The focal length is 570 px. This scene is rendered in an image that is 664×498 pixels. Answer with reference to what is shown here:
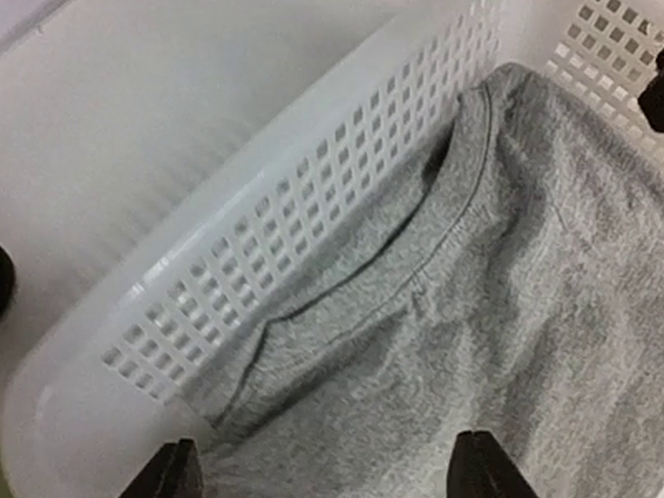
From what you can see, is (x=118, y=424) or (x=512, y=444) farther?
(x=512, y=444)

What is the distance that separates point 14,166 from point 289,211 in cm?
18.7

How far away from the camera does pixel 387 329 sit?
0.244 m

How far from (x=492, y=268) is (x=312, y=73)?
158 mm

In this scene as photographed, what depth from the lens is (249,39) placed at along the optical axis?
0.331 metres

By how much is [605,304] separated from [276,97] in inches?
8.34

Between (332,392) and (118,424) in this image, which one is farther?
(332,392)

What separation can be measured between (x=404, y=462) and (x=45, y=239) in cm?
21.1

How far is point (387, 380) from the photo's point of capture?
0.229m

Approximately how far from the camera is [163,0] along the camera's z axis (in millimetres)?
338

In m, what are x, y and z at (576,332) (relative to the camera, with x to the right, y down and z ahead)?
(0.114, 0.041, 0.247)

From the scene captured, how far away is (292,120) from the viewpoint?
0.648ft

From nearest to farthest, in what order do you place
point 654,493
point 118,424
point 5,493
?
1. point 5,493
2. point 118,424
3. point 654,493

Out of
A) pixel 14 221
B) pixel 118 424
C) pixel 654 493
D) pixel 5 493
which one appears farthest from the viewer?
pixel 14 221

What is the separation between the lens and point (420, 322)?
24.8cm

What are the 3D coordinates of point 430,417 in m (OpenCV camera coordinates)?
(0.040, 0.069, 0.221)

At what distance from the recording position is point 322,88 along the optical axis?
204 mm

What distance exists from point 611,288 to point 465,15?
148mm

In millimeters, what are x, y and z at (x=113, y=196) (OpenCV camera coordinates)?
(-118, -27, 288)

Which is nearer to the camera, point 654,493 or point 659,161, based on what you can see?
point 654,493

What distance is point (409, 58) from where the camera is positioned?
22.2 cm

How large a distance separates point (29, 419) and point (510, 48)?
29.1cm

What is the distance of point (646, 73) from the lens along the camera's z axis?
26.3 cm
